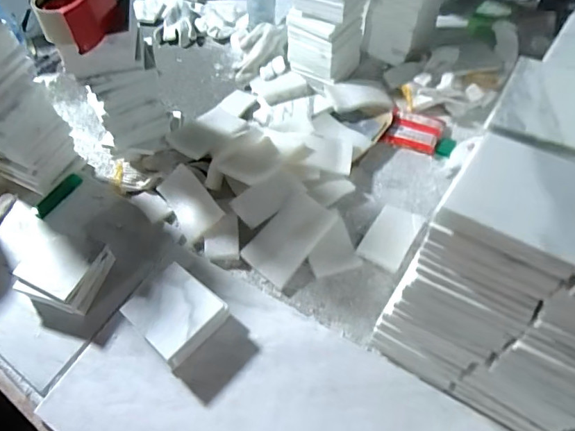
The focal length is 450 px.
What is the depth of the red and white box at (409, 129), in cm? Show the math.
Opposite edges: (390, 125), (442, 138)
True size: about 9.5 cm
Size in pixels = sqrt((442 - 390)^2 + (138 - 125)^2) = 54 px
Distance from the camera = focal length * true size / size in pixels = 450 * 9.5 / 54 = 79.2 cm
